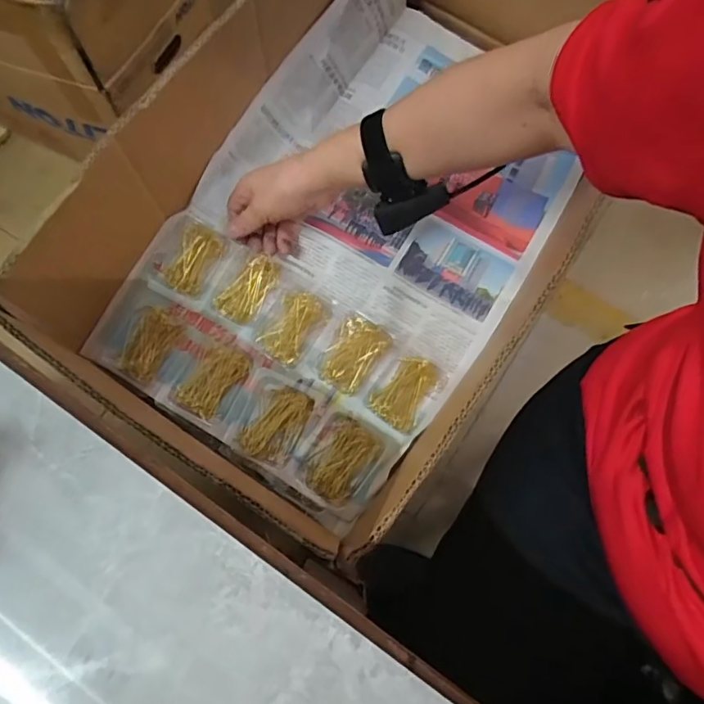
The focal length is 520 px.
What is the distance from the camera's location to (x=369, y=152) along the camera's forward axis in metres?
0.433

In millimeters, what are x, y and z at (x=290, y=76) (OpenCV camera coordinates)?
(-68, -304, 578)

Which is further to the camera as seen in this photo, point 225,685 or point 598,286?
point 598,286

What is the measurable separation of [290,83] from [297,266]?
21.1 centimetres

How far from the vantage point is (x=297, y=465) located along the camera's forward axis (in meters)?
0.509

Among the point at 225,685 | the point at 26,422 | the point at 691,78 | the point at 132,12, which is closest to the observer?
the point at 691,78

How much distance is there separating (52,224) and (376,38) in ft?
1.448

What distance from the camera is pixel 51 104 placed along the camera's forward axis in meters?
0.978

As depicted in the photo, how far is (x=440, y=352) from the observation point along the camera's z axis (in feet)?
1.752

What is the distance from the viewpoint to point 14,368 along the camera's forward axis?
299 mm

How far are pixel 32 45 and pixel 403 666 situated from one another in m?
1.008

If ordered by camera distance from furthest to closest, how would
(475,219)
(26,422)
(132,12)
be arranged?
(132,12)
(475,219)
(26,422)

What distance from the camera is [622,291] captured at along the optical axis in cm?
125.6

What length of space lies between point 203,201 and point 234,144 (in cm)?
7.0

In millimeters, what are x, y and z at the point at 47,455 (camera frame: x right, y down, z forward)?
(-159, 54, 275)

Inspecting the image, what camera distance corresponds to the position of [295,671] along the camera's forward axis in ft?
0.820

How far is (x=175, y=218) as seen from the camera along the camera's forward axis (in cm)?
54.0

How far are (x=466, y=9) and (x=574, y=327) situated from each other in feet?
2.299

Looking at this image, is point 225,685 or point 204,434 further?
point 204,434

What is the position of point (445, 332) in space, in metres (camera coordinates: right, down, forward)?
(0.097, -0.020, 0.543)

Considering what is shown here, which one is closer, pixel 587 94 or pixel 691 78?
pixel 691 78

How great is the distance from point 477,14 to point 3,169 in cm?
114.2

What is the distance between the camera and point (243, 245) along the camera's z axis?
54.9cm
